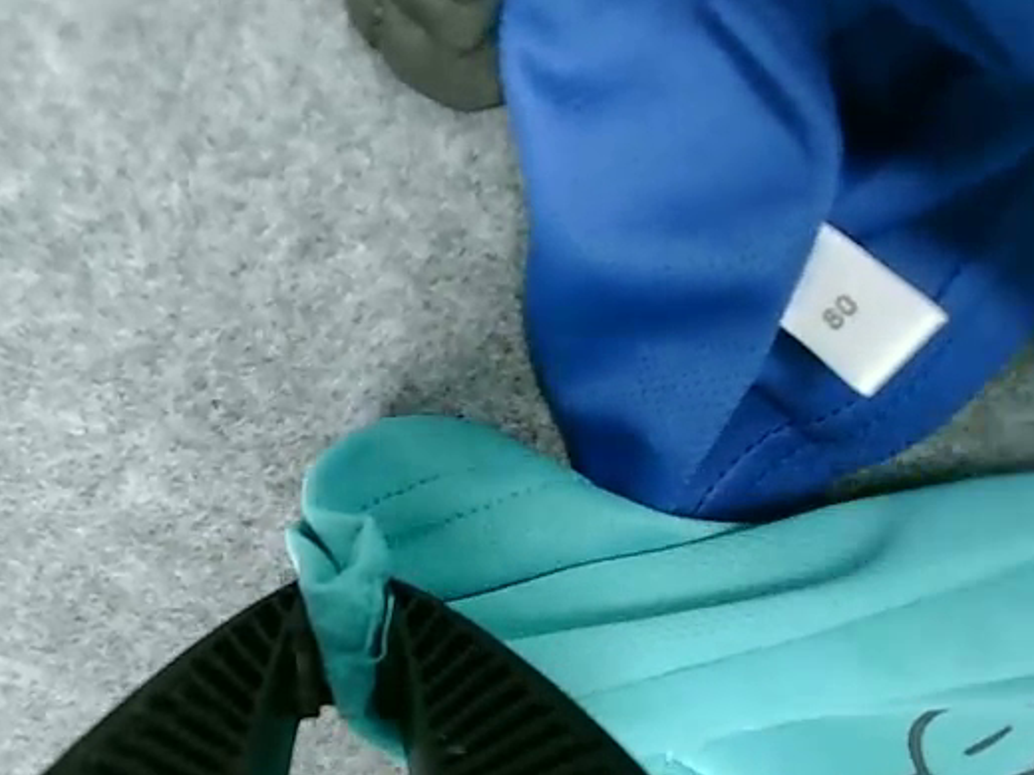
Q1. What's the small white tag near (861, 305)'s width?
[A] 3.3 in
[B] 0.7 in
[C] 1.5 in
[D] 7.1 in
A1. [B] 0.7 in

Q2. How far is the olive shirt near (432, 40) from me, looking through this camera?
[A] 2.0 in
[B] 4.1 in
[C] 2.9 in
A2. [B] 4.1 in

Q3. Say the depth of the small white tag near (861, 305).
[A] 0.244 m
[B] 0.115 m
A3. [B] 0.115 m

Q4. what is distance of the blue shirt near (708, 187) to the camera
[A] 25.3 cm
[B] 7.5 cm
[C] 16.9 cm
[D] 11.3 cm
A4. [D] 11.3 cm

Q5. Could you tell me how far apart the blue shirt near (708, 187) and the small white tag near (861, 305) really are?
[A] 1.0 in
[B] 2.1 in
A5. [A] 1.0 in

